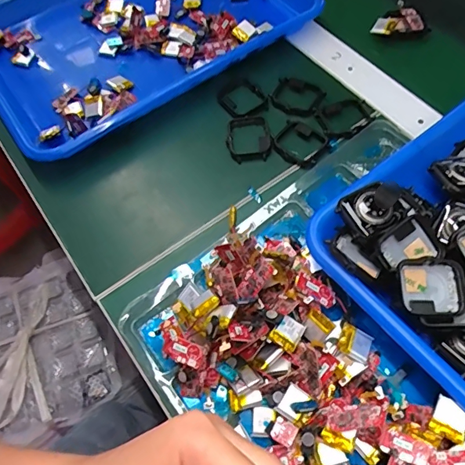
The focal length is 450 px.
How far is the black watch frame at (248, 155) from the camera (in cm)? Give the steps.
Edge pixels: (249, 116), (249, 161)
Real size ~ 4.0 cm
Apparent size = 161 - 116 = 45 px
Depth = focal length * real size / apparent size = 450 * 4.0 / 45 = 40.0 cm
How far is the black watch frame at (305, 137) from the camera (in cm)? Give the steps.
Edge pixels: (280, 130), (316, 162)
Real size ~ 4.2 cm
Apparent size = sqrt((316 - 280)**2 + (162 - 130)**2) = 48 px
Depth = focal length * real size / apparent size = 450 * 4.2 / 48 = 39.4 cm
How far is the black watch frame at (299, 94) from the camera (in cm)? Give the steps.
Edge pixels: (276, 86), (317, 108)
Real size ~ 4.4 cm
Apparent size = sqrt((317 - 276)**2 + (108 - 86)**2) = 47 px
Depth = focal length * real size / apparent size = 450 * 4.4 / 47 = 42.1 cm
